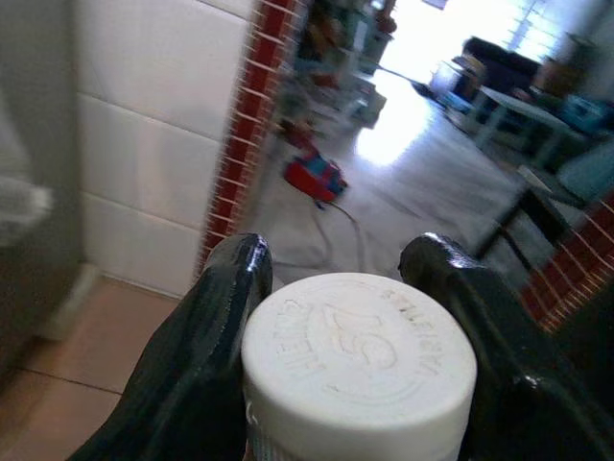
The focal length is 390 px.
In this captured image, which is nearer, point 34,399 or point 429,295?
point 429,295

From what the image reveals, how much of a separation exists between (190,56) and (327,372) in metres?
0.723

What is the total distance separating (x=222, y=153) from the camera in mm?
765

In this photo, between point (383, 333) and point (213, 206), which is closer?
point (383, 333)

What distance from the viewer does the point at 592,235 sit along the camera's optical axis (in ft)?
3.013

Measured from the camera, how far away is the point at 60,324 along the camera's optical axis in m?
0.849

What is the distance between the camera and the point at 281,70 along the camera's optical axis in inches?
26.55

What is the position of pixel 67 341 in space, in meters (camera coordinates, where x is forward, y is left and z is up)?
(0.855, 0.535, -0.259)

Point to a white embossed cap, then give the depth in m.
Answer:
[357,359], 0.060 m

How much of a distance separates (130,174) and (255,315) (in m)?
0.844

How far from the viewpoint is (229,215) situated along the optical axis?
836 millimetres

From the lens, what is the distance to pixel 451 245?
90 millimetres

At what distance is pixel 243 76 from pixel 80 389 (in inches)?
28.66

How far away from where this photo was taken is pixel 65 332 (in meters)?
0.860

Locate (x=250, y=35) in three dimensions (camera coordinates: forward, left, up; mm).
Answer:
(642, 92, 322)

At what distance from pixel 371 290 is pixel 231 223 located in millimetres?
792

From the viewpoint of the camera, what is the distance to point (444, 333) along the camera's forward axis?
6.5cm
